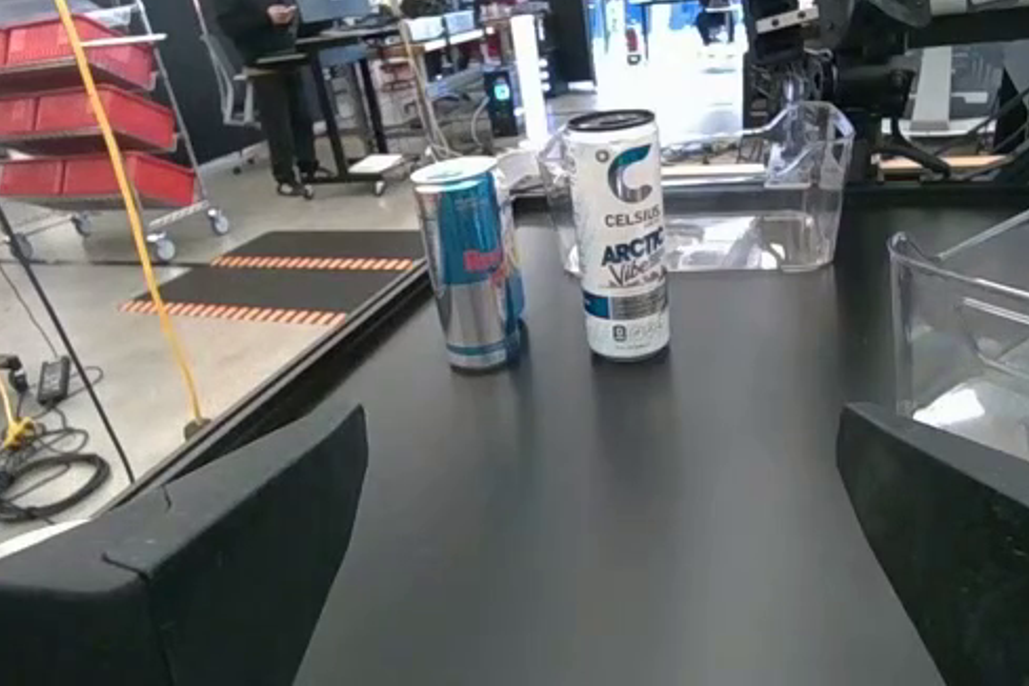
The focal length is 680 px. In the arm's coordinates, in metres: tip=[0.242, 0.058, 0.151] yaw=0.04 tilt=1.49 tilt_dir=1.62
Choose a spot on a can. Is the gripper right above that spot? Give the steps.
Can: at (611, 137)
Spot straight below the gripper: below the picture
Error right in the picture ≈ 0.023 m
Error up in the picture ≈ 0.320 m
Picture right, in the arm's axes = (cos(yaw), sin(yaw)) = (cos(0.04), sin(0.04)) = (0.999, 0.040)
Picture up, in the arm's axes = (-sin(yaw), cos(yaw)) = (-0.040, 0.999)
Move = error right · picture right + error up · picture up = 0.023 · (0.999, 0.040) + 0.320 · (-0.040, 0.999) = (0.010, 0.321) m
New position = tip + move = (0.242, 0.058) + (0.010, 0.321) = (0.252, 0.379) m
Length of the move = √(0.010² + 0.321²) = 0.321 m
Lined up (within 0.02 m)? 0.321 ≥ 0.02, so no
